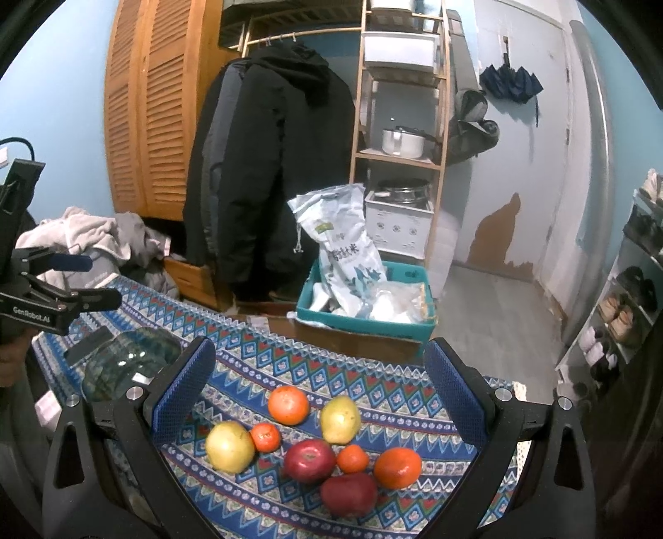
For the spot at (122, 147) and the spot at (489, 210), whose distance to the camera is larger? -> The spot at (489, 210).
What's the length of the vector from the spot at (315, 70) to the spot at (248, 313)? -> 91.4 cm.
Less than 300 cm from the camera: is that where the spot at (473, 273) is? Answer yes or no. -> Yes.
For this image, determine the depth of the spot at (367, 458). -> 27.9 cm.
